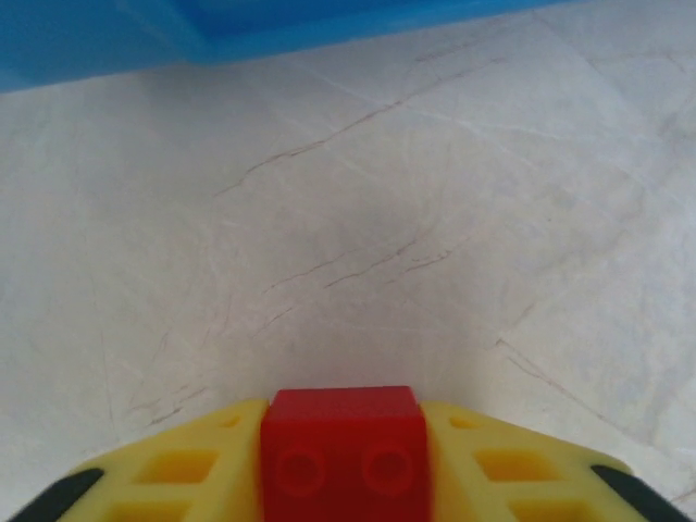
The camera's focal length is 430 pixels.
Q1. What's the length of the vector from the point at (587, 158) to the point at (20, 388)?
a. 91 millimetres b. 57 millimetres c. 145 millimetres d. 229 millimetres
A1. c. 145 millimetres

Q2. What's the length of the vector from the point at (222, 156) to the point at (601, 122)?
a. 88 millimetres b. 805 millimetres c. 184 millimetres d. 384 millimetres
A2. a. 88 millimetres

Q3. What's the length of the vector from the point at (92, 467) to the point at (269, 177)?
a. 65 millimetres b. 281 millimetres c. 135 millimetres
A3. a. 65 millimetres

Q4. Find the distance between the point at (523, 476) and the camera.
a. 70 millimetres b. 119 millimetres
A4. a. 70 millimetres

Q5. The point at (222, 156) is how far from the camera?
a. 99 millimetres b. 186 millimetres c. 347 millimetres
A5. a. 99 millimetres

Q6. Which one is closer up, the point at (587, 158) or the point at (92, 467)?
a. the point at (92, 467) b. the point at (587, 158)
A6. a. the point at (92, 467)

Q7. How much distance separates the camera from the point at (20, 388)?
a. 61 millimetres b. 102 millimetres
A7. b. 102 millimetres

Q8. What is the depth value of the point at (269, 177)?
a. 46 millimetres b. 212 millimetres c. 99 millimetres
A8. c. 99 millimetres

